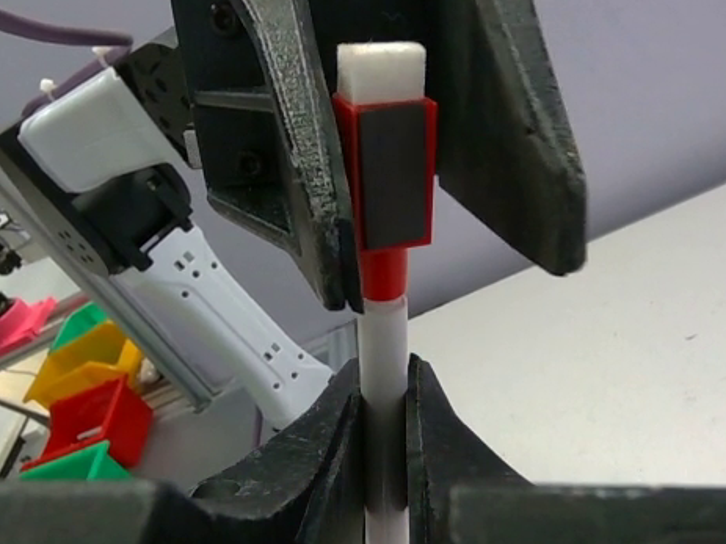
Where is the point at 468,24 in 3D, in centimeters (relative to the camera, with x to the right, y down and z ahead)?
(1.7, -4.0, 10.0)

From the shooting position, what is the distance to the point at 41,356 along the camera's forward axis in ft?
4.591

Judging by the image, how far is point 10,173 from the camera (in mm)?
444

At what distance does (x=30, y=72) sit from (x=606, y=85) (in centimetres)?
65.3

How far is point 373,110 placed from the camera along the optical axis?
88 millimetres

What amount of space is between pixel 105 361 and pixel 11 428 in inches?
76.27

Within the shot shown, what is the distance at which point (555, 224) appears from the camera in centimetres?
7.9

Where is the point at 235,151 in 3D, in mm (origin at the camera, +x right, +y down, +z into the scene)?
(-28, -27, 143)

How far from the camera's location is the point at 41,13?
2.176 ft

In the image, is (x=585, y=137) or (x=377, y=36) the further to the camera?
(x=585, y=137)

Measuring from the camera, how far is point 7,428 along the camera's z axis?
2.641m

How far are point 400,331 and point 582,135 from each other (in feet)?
2.409

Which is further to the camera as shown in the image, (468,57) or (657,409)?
(657,409)

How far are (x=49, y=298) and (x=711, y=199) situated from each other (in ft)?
4.452

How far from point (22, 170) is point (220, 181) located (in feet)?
1.132

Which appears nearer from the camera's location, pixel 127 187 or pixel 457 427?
pixel 457 427

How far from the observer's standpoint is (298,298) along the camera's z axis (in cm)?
87.3

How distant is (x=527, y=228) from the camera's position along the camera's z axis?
3.38 inches

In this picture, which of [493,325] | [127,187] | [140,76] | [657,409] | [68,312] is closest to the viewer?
[140,76]

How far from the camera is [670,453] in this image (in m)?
0.519

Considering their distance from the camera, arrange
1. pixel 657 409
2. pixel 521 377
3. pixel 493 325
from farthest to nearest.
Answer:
pixel 493 325, pixel 521 377, pixel 657 409

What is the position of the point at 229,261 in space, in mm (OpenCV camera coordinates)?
(-175, -14, 831)

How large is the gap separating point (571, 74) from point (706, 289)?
29.7 cm
